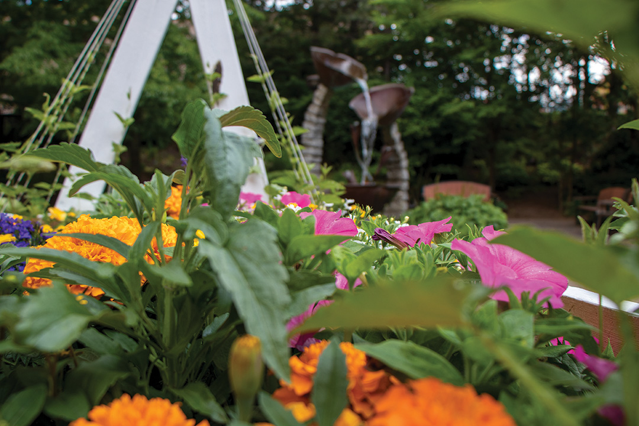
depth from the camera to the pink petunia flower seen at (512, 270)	0.241 meters
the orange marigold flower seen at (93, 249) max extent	0.089 meters
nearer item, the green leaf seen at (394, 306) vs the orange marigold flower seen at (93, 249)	The green leaf
